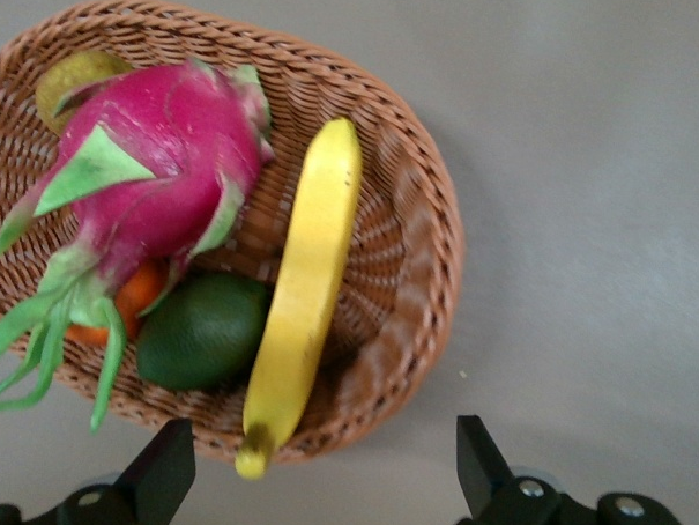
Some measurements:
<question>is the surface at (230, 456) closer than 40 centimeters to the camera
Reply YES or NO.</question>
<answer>YES</answer>
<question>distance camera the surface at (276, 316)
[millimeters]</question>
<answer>259 millimeters</answer>
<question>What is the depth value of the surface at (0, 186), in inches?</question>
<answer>11.8 inches</answer>
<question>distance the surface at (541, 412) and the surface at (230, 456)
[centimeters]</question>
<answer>19.5 centimeters</answer>
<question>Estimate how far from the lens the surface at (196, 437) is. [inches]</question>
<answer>10.4 inches</answer>
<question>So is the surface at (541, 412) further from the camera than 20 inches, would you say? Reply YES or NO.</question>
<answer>NO</answer>
